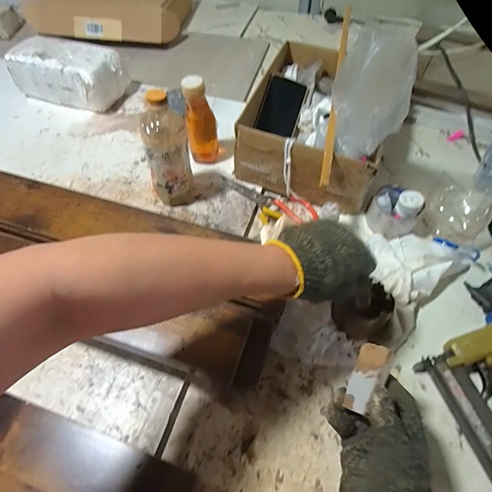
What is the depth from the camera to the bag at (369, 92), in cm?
47.9
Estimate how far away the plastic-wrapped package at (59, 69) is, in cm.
78.8
